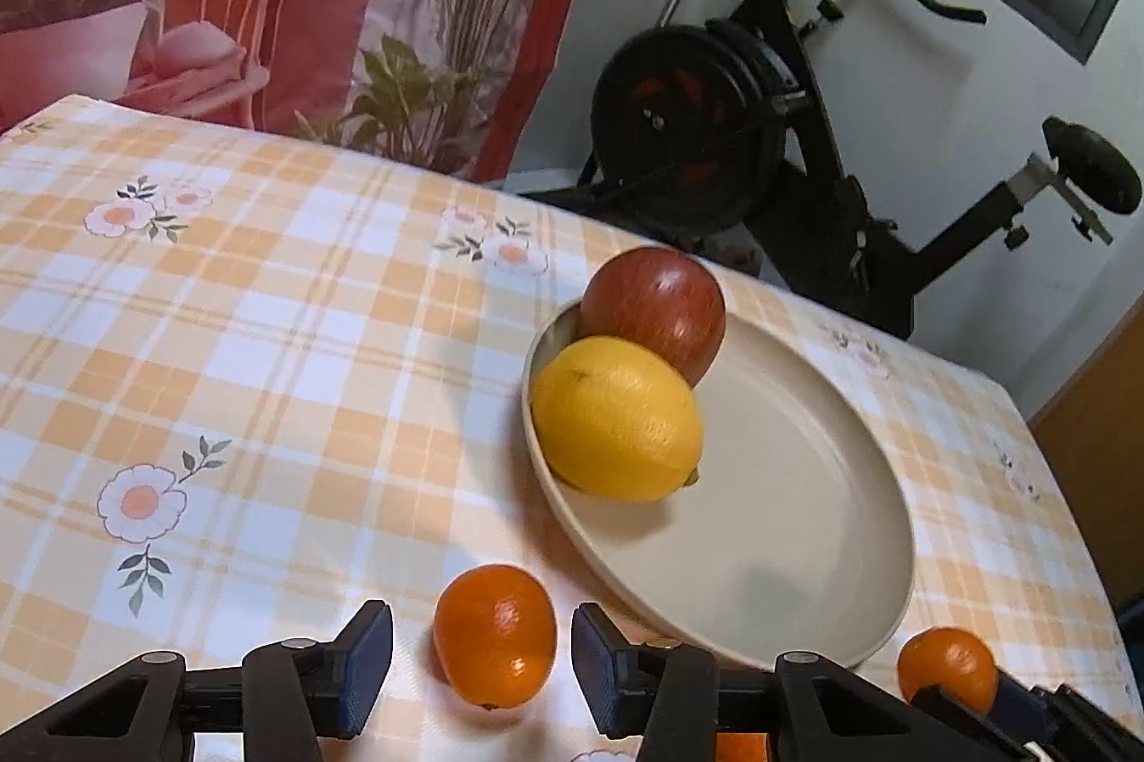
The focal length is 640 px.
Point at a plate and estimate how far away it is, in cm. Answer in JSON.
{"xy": [790, 548], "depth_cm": 24.8}
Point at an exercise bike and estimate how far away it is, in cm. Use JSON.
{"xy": [696, 111], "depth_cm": 107.6}
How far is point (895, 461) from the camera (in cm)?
32.0
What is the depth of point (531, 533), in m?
0.223
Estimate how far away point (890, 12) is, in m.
0.863
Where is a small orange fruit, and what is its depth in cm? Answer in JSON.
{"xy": [493, 617], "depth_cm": 16.6}
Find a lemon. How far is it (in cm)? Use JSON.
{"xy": [616, 417], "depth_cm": 20.2}
